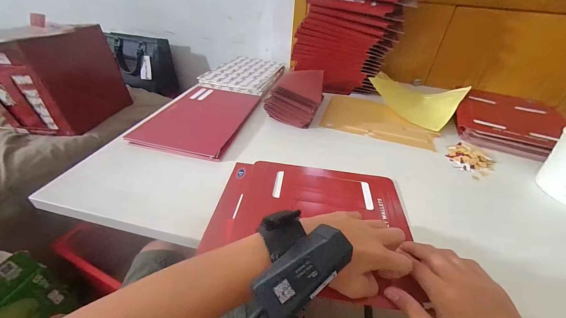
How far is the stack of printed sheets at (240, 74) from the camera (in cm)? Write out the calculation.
Endpoints: (197, 78), (285, 65)
Real span ≈ 26.9 cm
Span in pixels = √((285 - 197)² + (78 - 65)²) = 89 px
Focal length ≈ 240 px
Depth = focal length × real span / span in pixels = 240 × 26.9 / 89 = 72.5 cm
